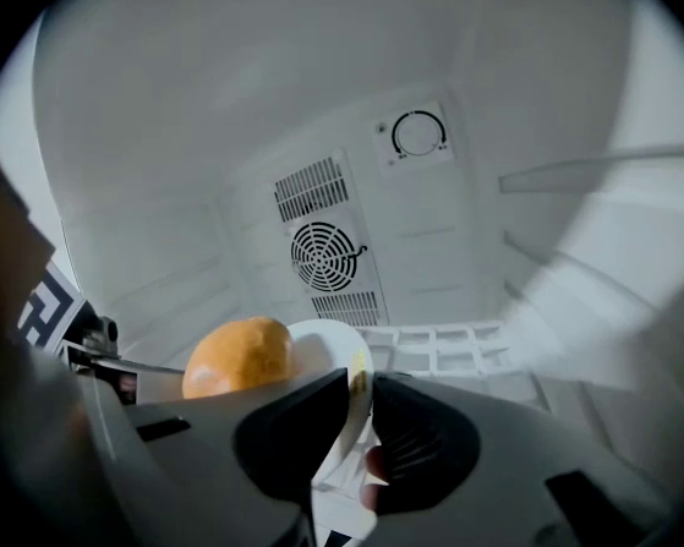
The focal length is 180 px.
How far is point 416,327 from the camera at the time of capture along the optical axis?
0.174 metres

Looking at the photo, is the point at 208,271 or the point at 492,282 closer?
the point at 492,282

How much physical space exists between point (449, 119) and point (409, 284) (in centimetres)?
15.9

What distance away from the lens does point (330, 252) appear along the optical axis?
0.189 m

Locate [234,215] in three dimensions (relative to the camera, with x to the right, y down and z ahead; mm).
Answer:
(-154, -82, 240)

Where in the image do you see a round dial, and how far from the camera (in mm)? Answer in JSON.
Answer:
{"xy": [419, 132], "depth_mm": 127}

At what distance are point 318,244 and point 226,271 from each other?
17.6 centimetres

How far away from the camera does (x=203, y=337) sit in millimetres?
220

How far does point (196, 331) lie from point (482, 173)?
1.187ft

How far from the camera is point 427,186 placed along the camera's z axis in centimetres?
14.2

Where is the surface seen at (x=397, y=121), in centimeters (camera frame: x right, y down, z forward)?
(4.5, -13.3, 13.0)

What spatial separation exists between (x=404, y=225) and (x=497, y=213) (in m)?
0.081

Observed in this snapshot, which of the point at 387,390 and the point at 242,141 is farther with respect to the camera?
the point at 242,141

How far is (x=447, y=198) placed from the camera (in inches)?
5.47

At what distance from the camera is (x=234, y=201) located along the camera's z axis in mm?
230

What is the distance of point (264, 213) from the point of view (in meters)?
0.219

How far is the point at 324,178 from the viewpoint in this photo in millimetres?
175

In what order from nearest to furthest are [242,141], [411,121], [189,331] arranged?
1. [411,121]
2. [242,141]
3. [189,331]
